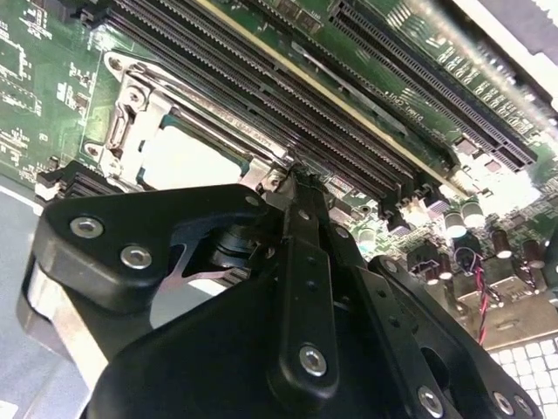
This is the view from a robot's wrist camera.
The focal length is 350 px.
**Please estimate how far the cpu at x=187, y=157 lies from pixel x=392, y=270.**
~3.9 inches

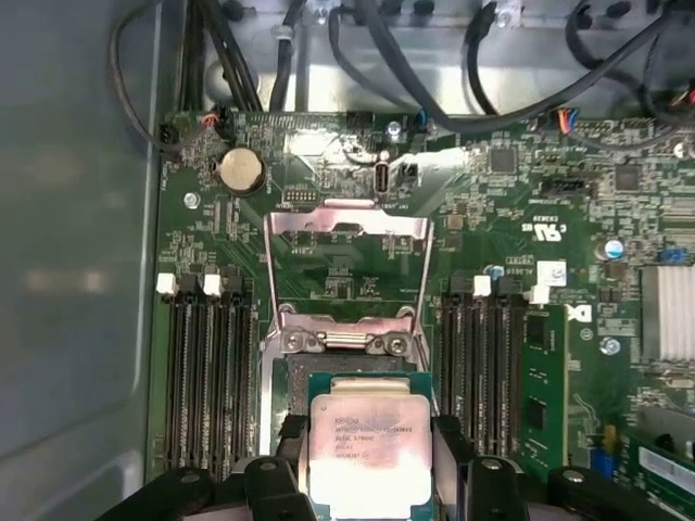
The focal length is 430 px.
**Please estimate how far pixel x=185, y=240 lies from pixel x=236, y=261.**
~1.0 inches

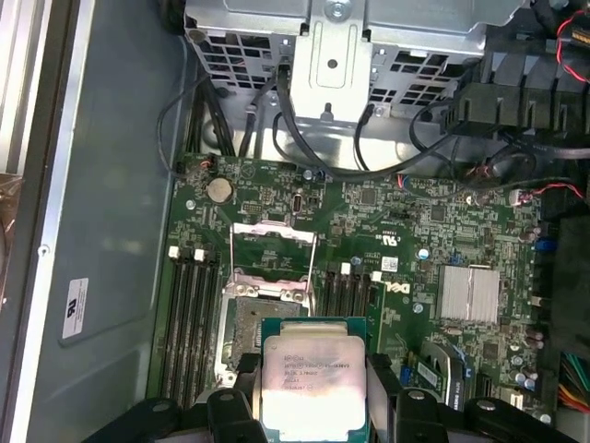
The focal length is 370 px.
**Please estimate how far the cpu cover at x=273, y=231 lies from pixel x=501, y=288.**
~7.5 inches

